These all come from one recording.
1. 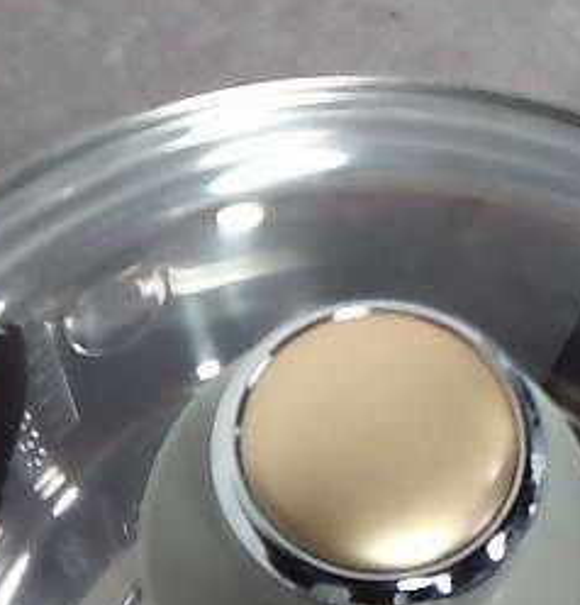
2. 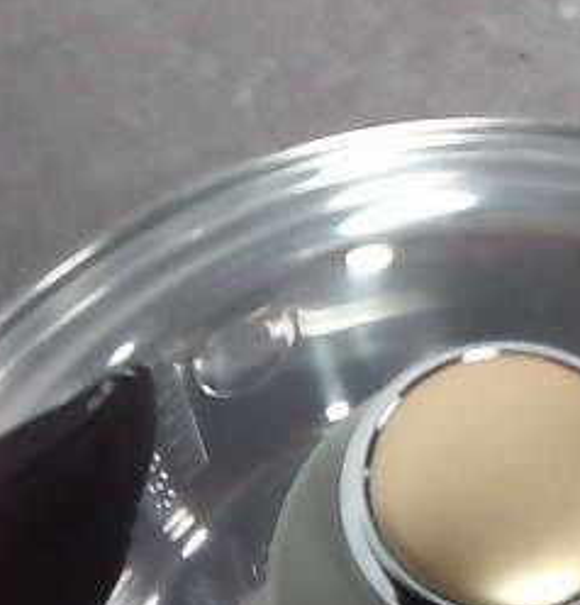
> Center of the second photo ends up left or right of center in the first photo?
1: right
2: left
2
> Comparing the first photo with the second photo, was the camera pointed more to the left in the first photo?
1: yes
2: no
2
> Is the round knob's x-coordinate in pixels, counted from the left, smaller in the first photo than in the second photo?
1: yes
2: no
1
